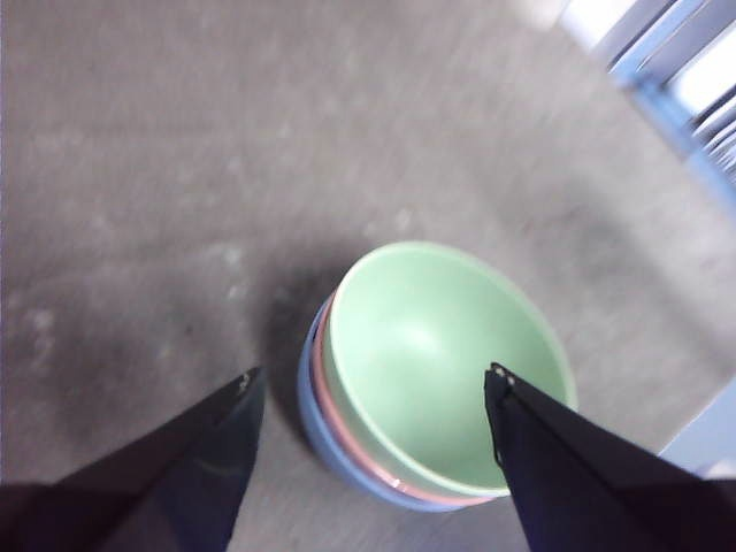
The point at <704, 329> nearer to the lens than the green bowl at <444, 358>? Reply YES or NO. NO
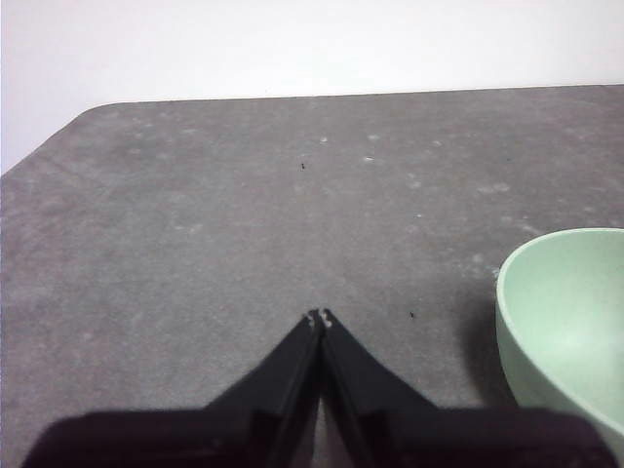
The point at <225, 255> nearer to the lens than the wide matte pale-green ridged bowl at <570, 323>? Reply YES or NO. NO
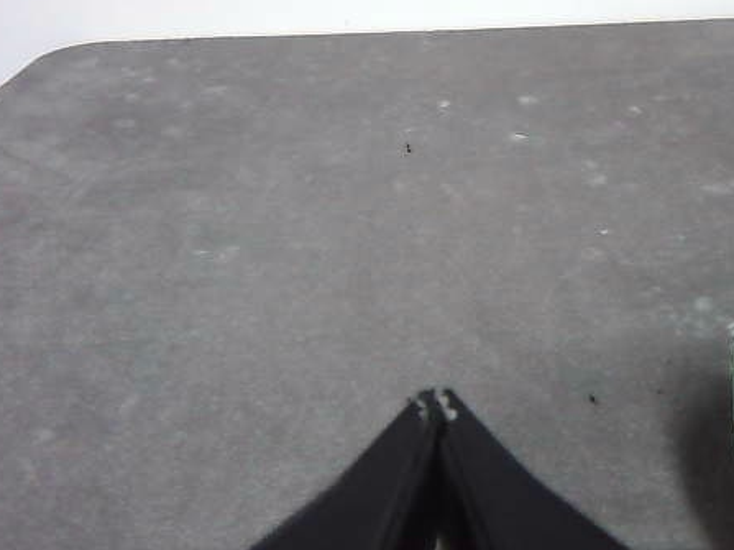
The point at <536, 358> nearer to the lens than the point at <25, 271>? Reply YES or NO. YES
